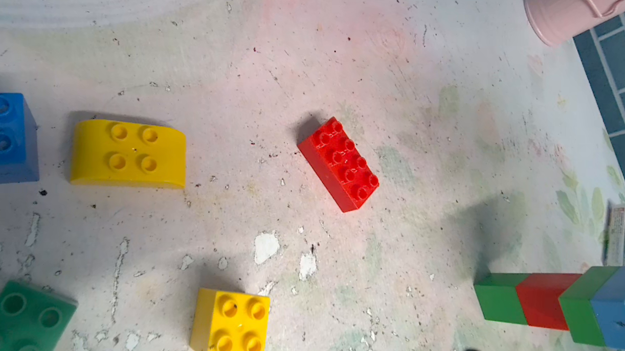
Can you see whether the green long brick at x=498, y=287 or the yellow square brick at x=123, y=154 is farther from the camera?
the green long brick
For a 1.9 in opening, is the yellow square brick at x=123, y=154 narrow enough? Answer yes or no.
yes
